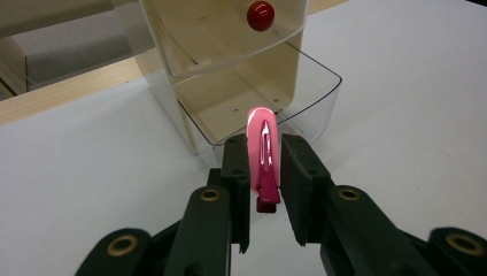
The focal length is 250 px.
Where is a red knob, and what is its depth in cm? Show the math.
Location: (261, 15)
Opposite edges: (247, 16), (273, 16)
Span in the image = 273 - 247 = 26 px
True span: about 1.6 cm
Distance from the camera = focal length * true span / span in the image = 250 * 1.6 / 26 = 15.4 cm
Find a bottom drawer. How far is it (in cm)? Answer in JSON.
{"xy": [310, 86], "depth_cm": 24.1}
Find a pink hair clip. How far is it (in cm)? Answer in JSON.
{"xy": [264, 152], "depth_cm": 10.6}
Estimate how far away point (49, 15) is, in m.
1.302
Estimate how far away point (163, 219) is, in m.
0.220
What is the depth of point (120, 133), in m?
0.285
